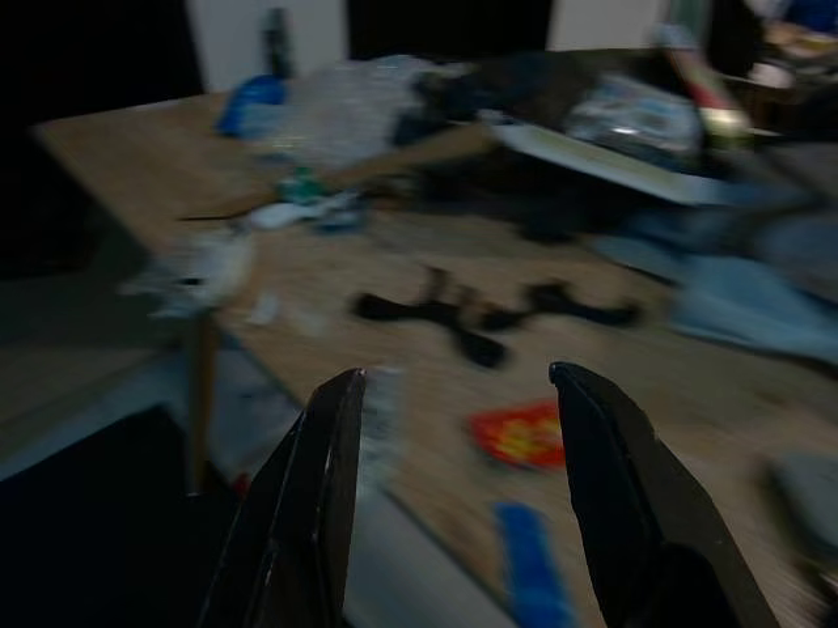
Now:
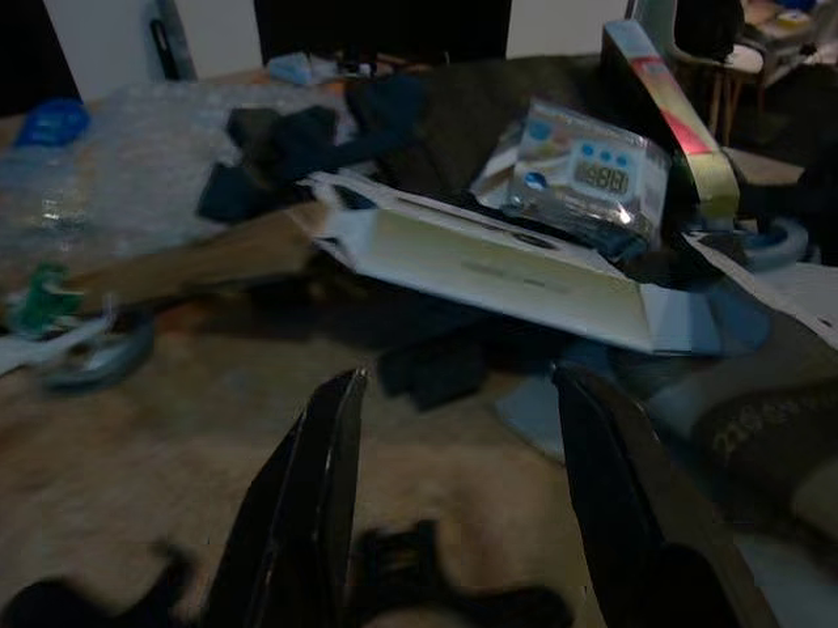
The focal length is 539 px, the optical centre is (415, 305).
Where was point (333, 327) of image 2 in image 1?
[479, 209]
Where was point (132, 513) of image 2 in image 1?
[395, 278]
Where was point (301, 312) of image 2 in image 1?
[456, 201]
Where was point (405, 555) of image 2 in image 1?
[547, 296]
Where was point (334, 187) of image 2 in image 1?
[490, 116]
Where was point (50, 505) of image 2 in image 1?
[349, 274]
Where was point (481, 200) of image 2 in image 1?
[572, 134]
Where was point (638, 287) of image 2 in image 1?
[676, 176]
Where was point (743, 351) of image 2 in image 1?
[736, 198]
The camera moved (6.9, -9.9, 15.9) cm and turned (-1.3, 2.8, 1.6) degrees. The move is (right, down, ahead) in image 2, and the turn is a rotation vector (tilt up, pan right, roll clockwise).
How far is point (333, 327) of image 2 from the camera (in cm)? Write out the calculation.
In image 1: (479, 209)
Lens distortion: small
Without the rotation = (479, 209) rotated by (1.3, -2.8, -1.6) degrees = (450, 195)
Parallax in y = 195 - 327 = -132 px
Pixels from centre = 195 - 305 = -110 px
Depth = (focal length * move down - pixels from centre * move ahead) / parallax = (539 * (-9.9) - (-110) * 15.9) / (-132) = (-5336.1 - (-1749)) / (-132) = -3587.1 / (-132) = 27.2 cm
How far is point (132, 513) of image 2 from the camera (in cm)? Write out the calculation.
In image 1: (395, 278)
Lens distortion: small
Without the rotation = (395, 278) rotated by (1.3, -2.8, -1.6) degrees = (368, 267)
Parallax in y = 267 - 513 = -246 px
Pixels from centre = 267 - 305 = -38 px
Depth = (focal length * move down - pixels from centre * move ahead) / parallax = (539 * (-9.9) - (-38) * 15.9) / (-246) = (-5336.1 - (-604.2)) / (-246) = -4731.9 / (-246) = 19.2 cm
